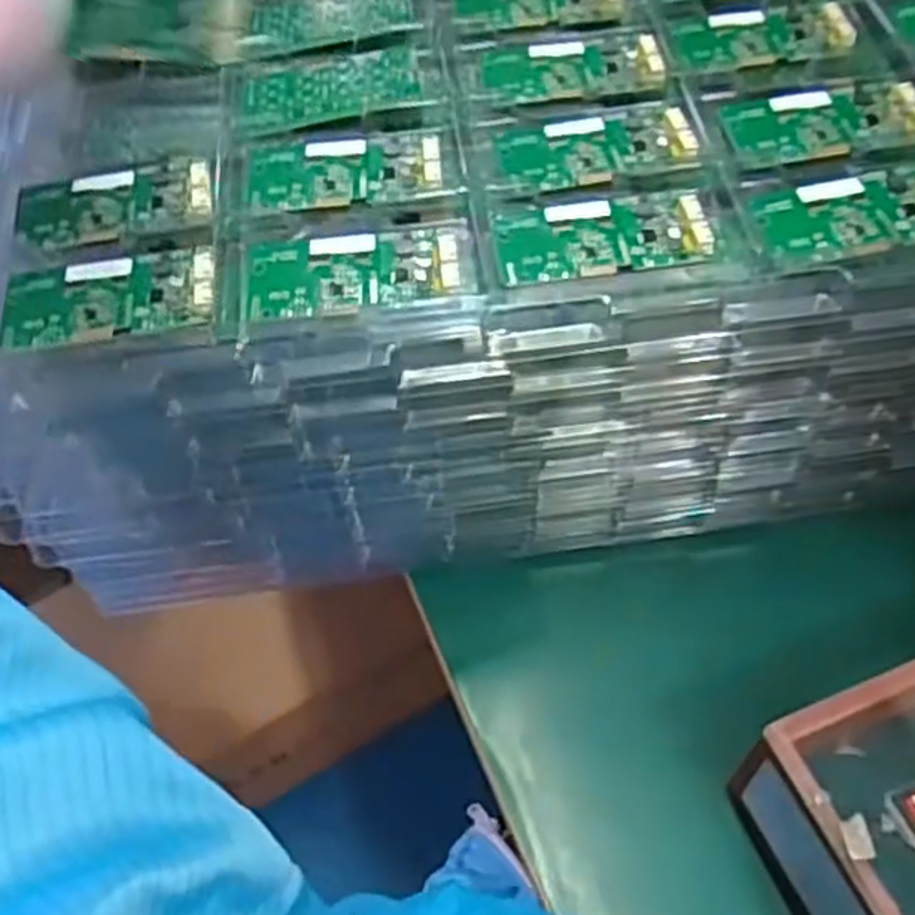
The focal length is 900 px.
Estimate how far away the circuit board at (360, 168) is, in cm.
44.2
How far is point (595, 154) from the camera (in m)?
0.44
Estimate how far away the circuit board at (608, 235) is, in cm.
40.9
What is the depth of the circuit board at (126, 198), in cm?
43.6
